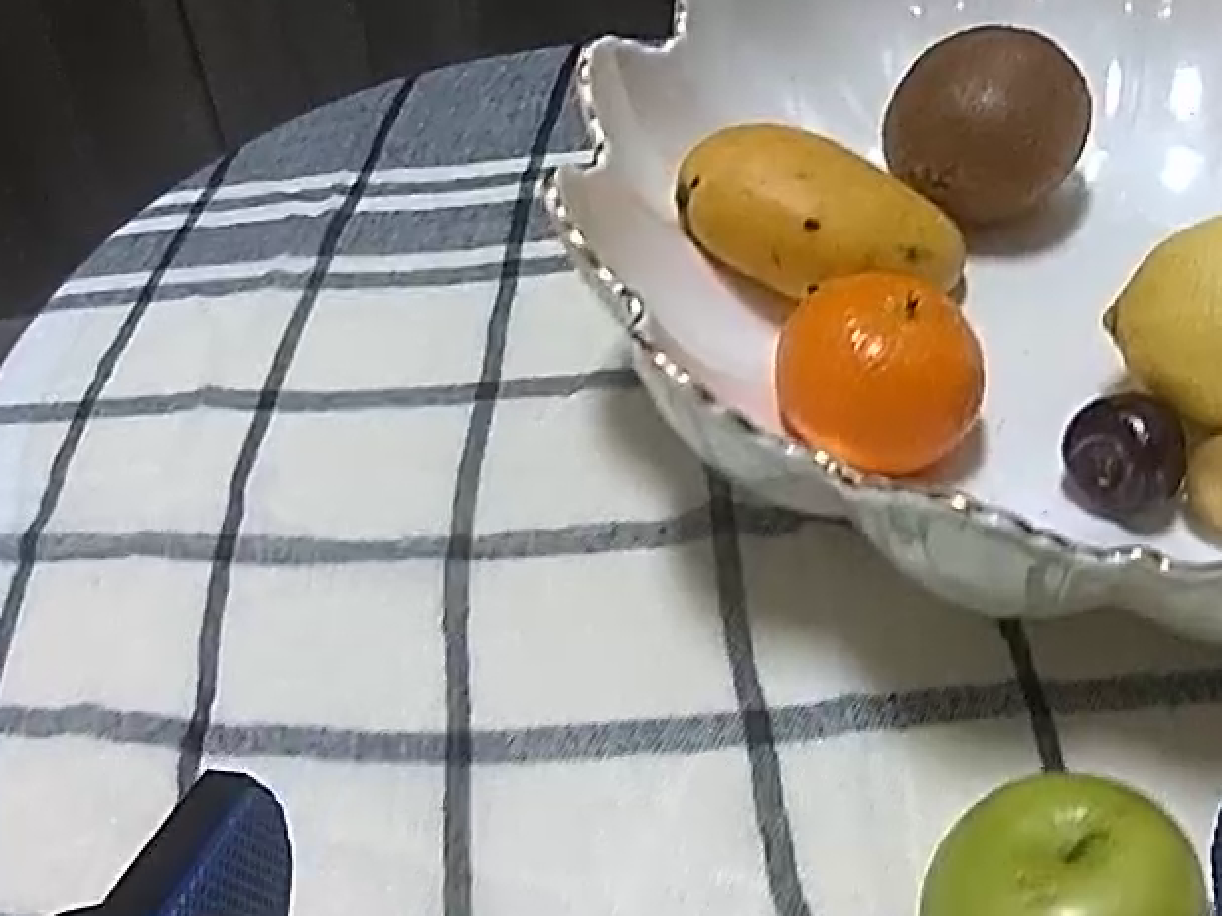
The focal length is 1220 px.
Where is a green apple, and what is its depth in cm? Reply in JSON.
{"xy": [1068, 897], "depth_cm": 17.4}
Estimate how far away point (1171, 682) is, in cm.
24.9
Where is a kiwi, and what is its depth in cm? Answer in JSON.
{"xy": [990, 116], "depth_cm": 31.7}
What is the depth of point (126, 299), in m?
0.360
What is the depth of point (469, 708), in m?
0.250
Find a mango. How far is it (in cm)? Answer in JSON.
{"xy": [791, 213], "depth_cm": 29.6}
